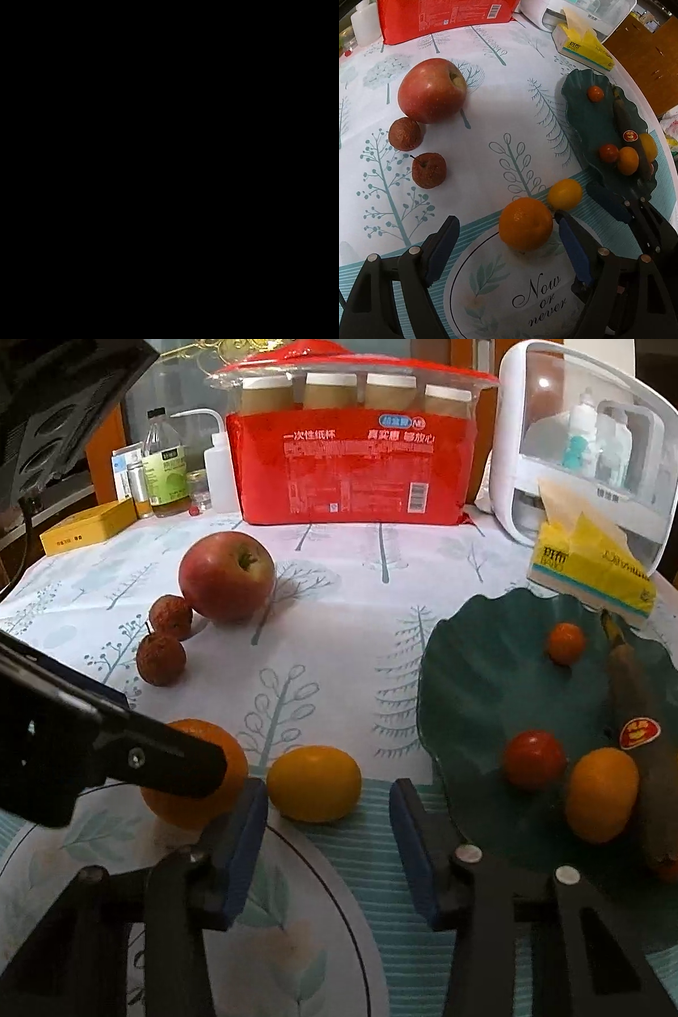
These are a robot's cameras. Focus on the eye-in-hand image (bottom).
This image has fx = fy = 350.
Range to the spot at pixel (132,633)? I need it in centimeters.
23.6 cm
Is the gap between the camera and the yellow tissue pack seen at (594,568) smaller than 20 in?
Yep
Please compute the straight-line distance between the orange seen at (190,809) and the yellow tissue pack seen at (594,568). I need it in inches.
13.9 in
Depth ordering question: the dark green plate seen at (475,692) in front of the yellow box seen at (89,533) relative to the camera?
Yep
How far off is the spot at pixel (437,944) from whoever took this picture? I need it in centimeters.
9.5 cm
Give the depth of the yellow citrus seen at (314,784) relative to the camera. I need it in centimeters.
11.9 cm
